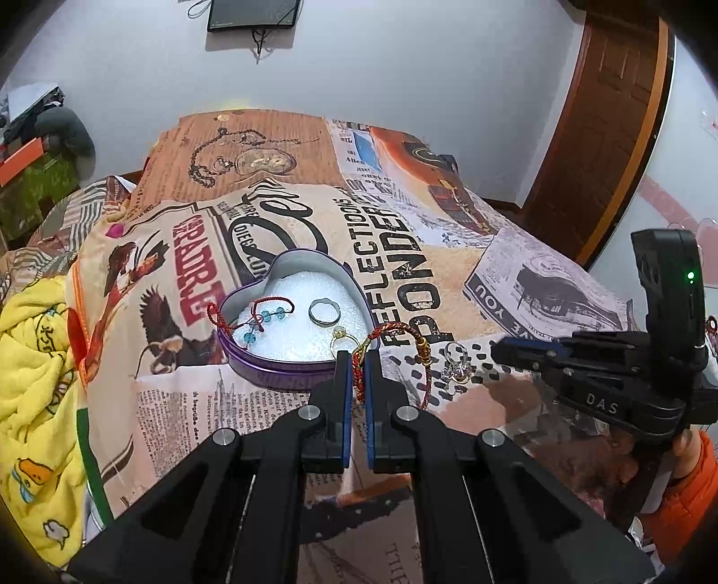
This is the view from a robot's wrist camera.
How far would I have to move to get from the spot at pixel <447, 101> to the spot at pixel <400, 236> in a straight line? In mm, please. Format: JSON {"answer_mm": 1501}
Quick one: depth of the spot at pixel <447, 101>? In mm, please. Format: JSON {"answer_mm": 1268}
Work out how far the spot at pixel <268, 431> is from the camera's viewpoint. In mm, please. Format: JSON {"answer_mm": 69}
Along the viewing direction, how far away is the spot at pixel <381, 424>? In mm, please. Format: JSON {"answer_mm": 76}
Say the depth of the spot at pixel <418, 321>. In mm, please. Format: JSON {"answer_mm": 228}
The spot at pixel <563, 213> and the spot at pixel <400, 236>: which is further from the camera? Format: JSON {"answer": "spot at pixel <563, 213>"}
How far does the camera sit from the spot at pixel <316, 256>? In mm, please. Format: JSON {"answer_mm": 207}
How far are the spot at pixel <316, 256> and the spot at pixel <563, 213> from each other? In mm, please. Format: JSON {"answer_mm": 2063}
